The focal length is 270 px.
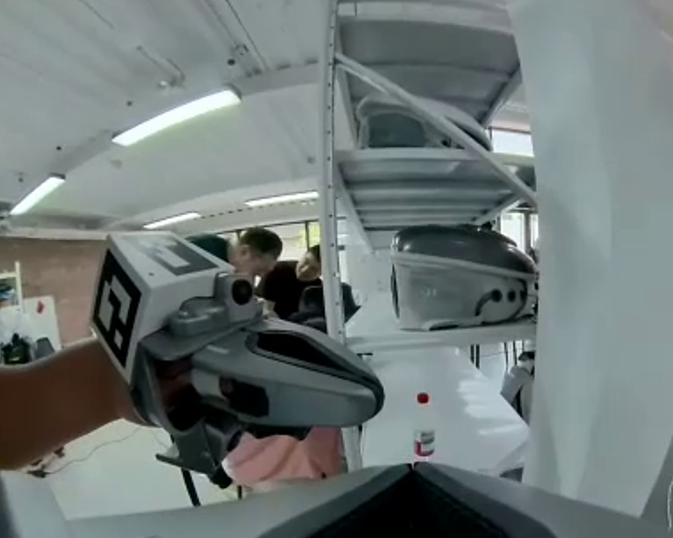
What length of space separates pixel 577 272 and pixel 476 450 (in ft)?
2.100

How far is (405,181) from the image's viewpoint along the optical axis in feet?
2.644

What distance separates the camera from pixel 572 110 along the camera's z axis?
32.8 cm

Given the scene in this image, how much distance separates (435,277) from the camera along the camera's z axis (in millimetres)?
592

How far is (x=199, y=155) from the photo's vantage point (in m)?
3.487

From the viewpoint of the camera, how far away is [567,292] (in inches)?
14.00

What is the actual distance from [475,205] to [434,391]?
0.853 m

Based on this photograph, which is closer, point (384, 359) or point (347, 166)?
point (347, 166)

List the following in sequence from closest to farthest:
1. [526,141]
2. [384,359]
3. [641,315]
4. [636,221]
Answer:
[641,315], [636,221], [384,359], [526,141]

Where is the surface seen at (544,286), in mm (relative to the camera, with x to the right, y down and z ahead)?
(403, 17, 428)

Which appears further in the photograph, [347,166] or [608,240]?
[347,166]

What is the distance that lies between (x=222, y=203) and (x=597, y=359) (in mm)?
5717

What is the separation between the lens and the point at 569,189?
0.355 metres

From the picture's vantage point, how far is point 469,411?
2.806ft

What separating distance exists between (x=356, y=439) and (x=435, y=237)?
532 mm

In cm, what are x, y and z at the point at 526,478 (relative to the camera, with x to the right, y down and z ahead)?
(44.4, 50.7, 41.1)

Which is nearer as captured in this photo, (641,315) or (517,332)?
(641,315)

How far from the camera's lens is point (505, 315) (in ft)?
1.856

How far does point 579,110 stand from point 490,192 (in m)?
0.552

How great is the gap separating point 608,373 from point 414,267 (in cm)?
45.1

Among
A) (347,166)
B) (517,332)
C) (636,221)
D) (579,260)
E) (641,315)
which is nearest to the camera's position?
(641,315)

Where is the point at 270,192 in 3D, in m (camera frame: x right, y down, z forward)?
(-1.176, -1.354, 5.008)

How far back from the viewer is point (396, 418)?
0.911m
